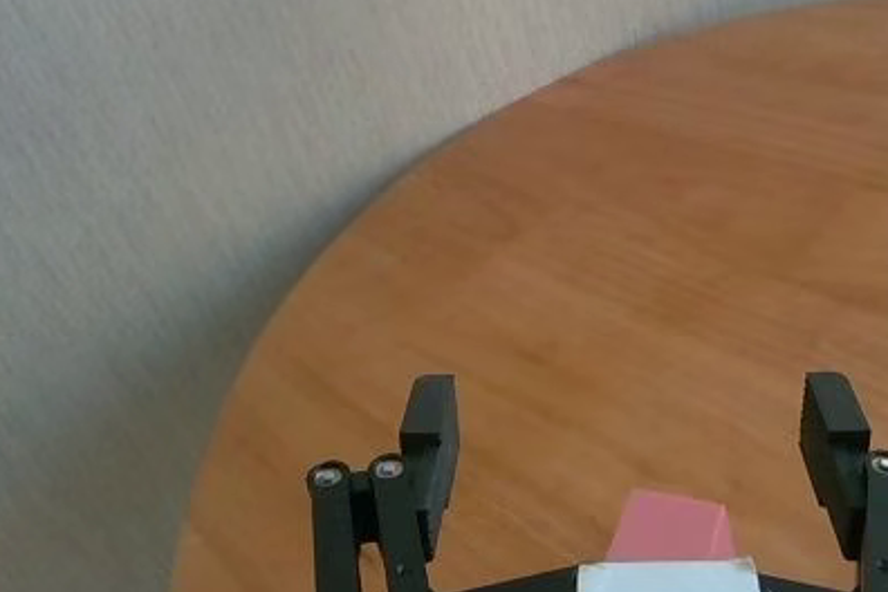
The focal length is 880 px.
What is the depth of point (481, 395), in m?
0.36
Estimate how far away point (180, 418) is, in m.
0.53
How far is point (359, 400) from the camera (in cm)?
37.7
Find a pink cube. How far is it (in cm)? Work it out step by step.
Position in the image: (676, 528)
Endpoints: (617, 524), (729, 524)
Size in the image = 729 - 617 = 112 px
Actual size ≈ 3.3 cm
Depth = focal length * actual size / size in the image = 880 * 3.3 / 112 = 25.9 cm
